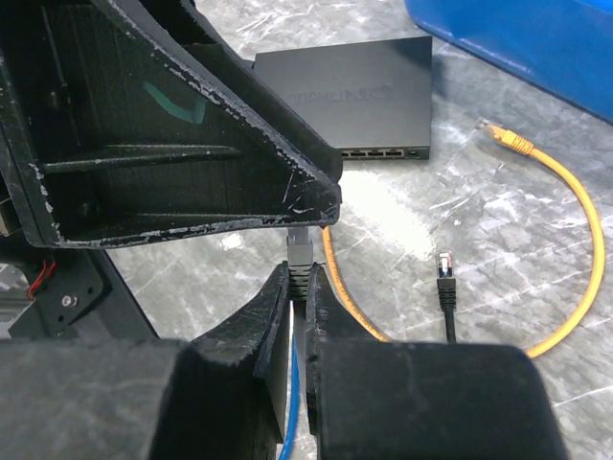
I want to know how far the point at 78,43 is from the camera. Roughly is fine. Roughly 4 inches.
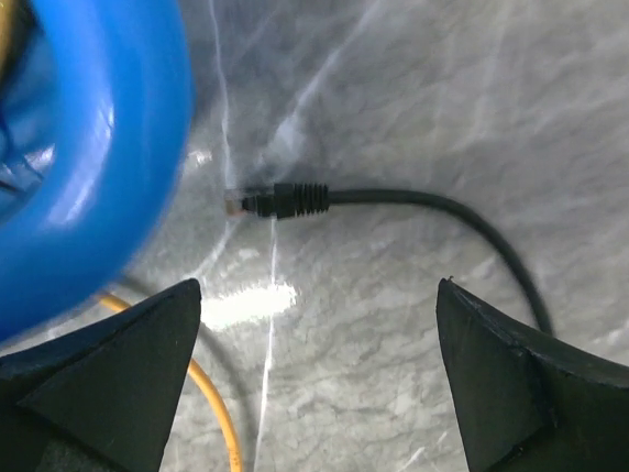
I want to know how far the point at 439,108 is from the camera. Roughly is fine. Roughly 7 inches.
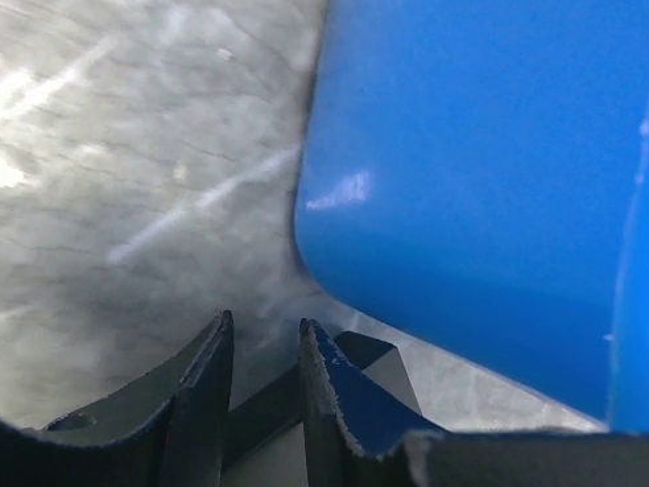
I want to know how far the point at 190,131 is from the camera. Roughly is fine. Roughly 6 inches.
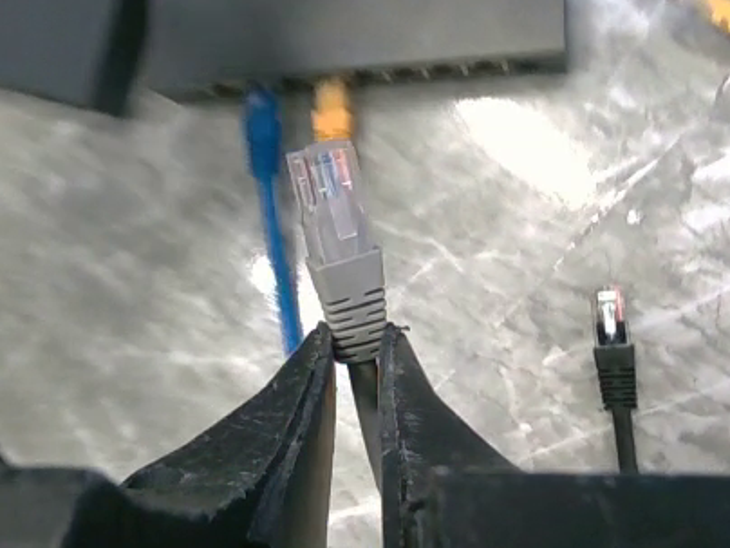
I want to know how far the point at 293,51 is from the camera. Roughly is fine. Roughly 10 inches.
